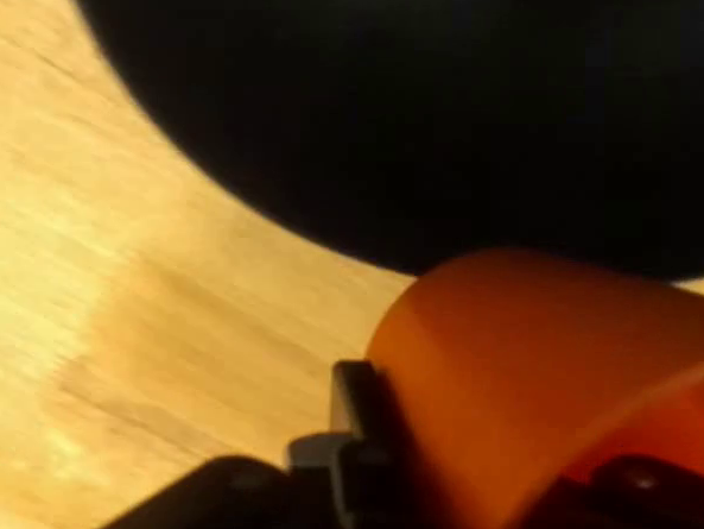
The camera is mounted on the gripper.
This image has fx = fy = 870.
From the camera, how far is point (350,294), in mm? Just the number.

253

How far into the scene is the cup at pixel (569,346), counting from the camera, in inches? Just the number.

5.0

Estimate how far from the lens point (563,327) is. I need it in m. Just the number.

0.132

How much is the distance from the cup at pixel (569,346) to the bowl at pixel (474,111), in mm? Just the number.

100

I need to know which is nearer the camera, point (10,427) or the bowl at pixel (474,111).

bowl at pixel (474,111)

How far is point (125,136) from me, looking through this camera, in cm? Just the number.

22.8

